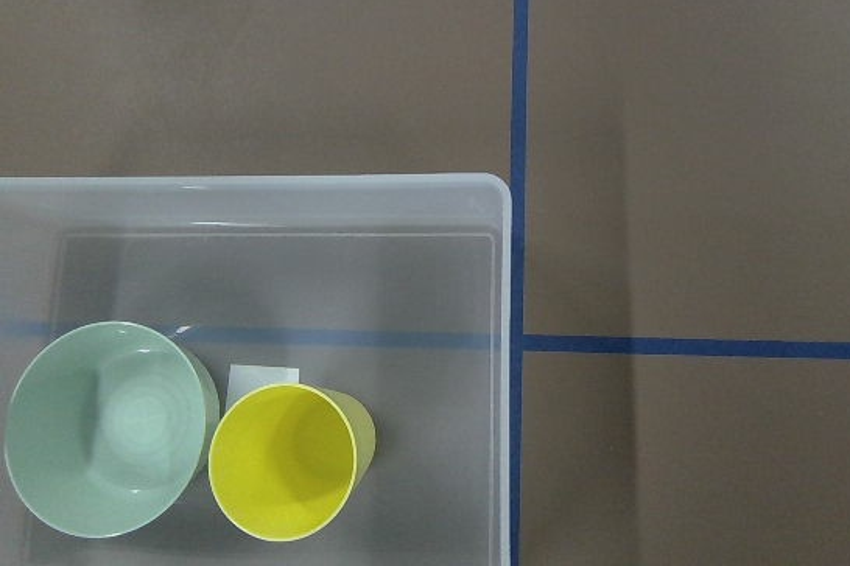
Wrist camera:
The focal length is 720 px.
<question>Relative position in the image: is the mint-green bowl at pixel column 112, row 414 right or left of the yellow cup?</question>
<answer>left</answer>
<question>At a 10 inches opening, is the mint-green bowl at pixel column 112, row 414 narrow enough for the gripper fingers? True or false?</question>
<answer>true</answer>
